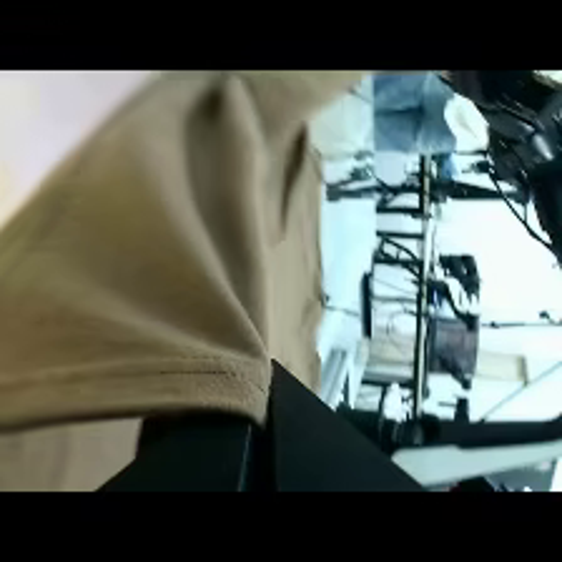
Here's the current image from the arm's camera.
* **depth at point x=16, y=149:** 25.8 cm.
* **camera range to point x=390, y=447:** 80.6 cm.
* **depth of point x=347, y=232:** 99.1 cm.
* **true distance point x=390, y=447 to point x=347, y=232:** 36.0 cm.
